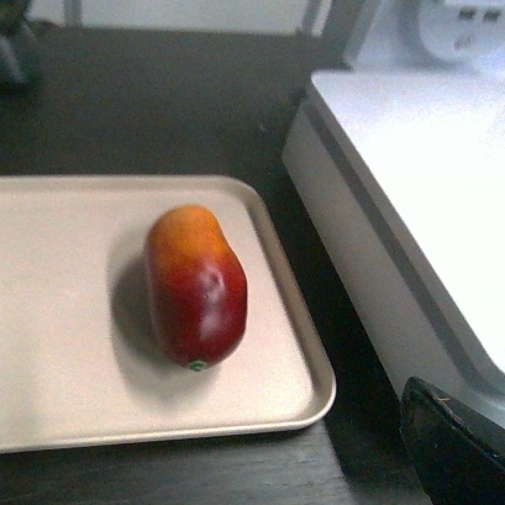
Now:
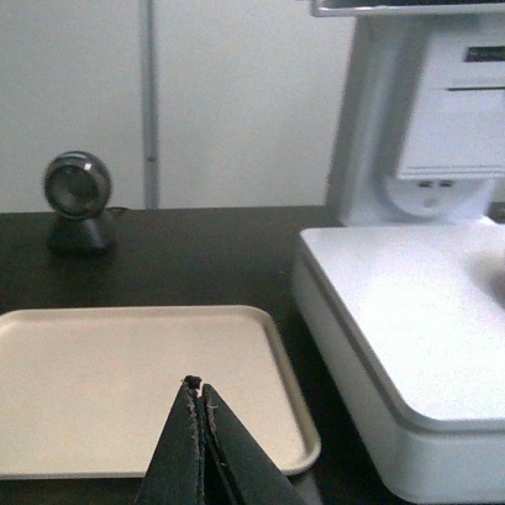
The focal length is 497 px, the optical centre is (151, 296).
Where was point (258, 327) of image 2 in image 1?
[242, 210]
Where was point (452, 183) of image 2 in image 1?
[499, 15]
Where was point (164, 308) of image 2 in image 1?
[115, 178]
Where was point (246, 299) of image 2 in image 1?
[219, 163]
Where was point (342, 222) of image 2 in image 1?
[348, 64]
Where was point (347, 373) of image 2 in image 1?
[376, 292]
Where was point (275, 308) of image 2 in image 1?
[260, 178]
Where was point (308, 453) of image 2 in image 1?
[320, 400]
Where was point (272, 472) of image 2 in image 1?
on the gripper
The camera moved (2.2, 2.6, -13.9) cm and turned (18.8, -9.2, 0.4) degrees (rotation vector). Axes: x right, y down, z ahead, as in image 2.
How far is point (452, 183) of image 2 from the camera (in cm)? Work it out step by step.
Same point in image 1: (499, 15)
Lens distortion: small
With the camera's turn undone = (499, 15) rotated by (-18.8, 9.2, -0.4) degrees = (576, 178)
Parallax in x = 576 - 452 = 124 px
Pixels from centre = 576 - 151 = 425 px
Depth = (focal length × move right - pixels from centre × move ahead) / parallax = (497 × 2.2 - 425 × (-13.9)) / 124 = (1093.4 - (-5907.5)) / 124 = 7000.9 / 124 = 56.5 cm
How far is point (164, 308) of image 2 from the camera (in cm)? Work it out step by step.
Same point in image 1: (115, 178)
Lens distortion: small
With the camera's turn undone = (115, 178) rotated by (-18.8, 9.2, -0.4) degrees = (195, 344)
Parallax in y = 344 - 308 = 36 px
Pixels from centre = 344 - 296 = 48 px
Depth = (focal length × move down - pixels from centre × move ahead) / parallax = (497 × 2.6 - 48 × (-13.9)) / 36 = (1292.2 - (-667.2)) / 36 = 1959.4 / 36 = 54.4 cm
